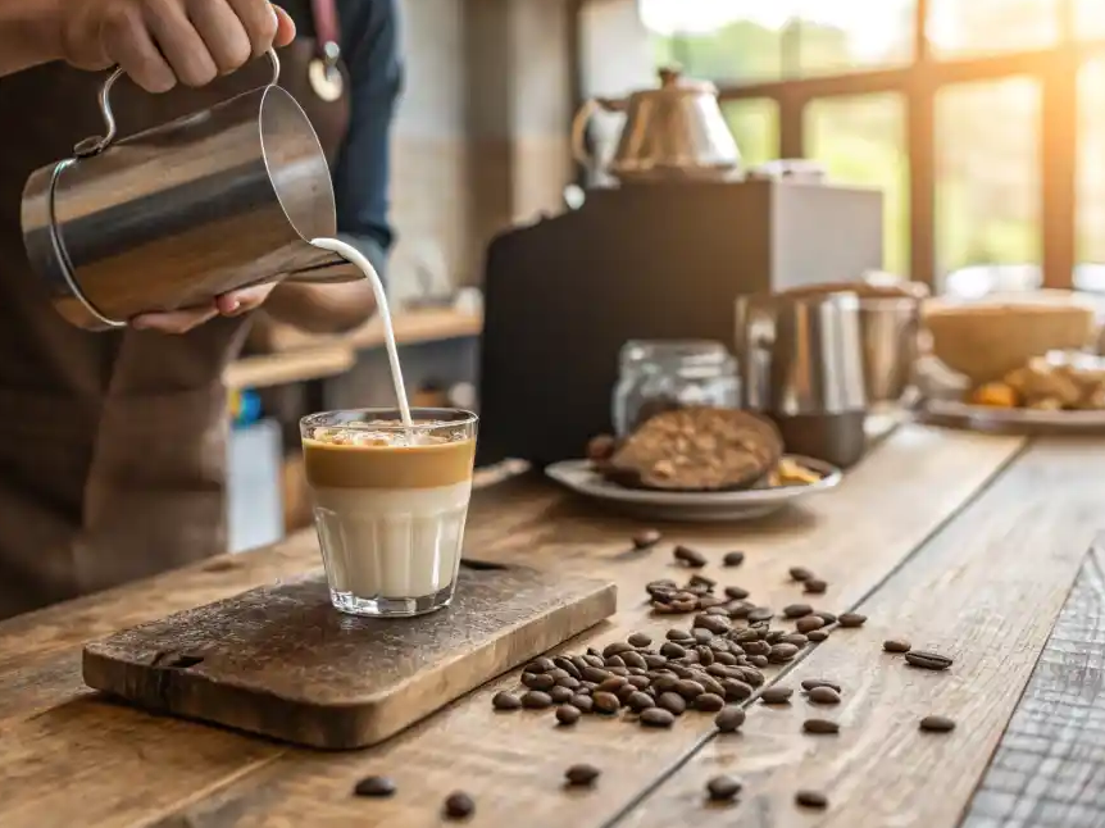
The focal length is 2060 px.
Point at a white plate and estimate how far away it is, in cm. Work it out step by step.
Position in the image: (691, 499)
Endpoints: (548, 474), (833, 486)
Apparent size = √((833 - 548)² + (486 - 474)²) = 285 px
Actual size ≈ 19.6 cm
Distance = focal length × actual size / apparent size = 2060 × 19.6 / 285 = 141.7 cm
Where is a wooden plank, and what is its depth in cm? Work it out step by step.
Position in the image: (341, 654)
Endpoints: (91, 687), (613, 608)
Apparent size = √((613 - 91)² + (687 - 608)²) = 528 px
Actual size ≈ 26.7 cm
Distance = focal length × actual size / apparent size = 2060 × 26.7 / 528 = 104.2 cm
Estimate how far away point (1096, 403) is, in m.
1.846
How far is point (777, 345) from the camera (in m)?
1.572
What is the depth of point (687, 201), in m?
1.635
